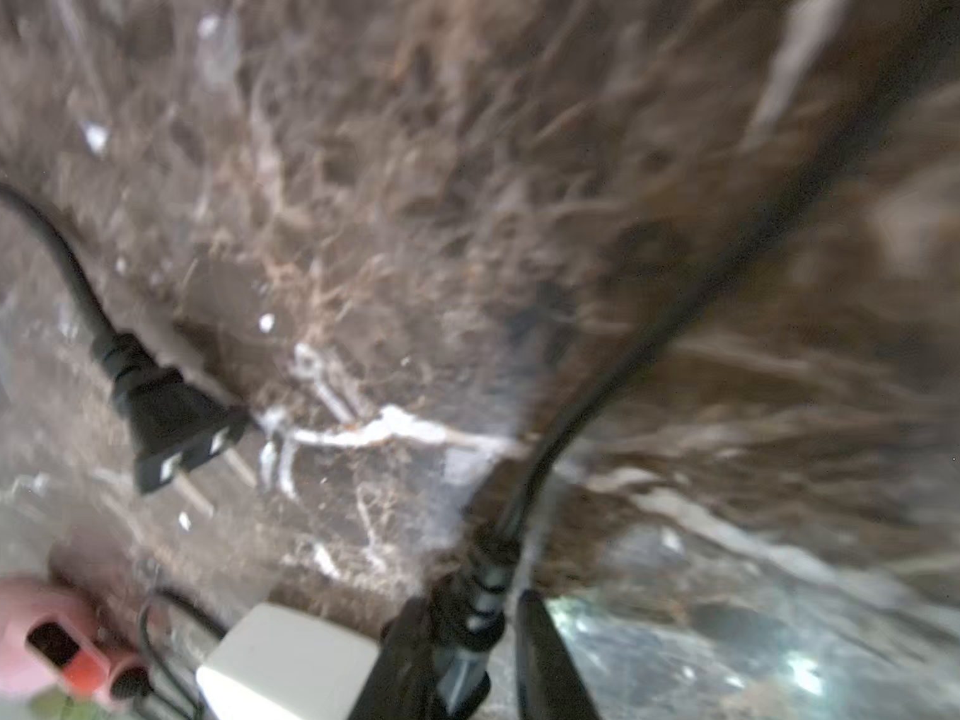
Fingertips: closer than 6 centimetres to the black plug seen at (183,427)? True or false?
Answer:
false
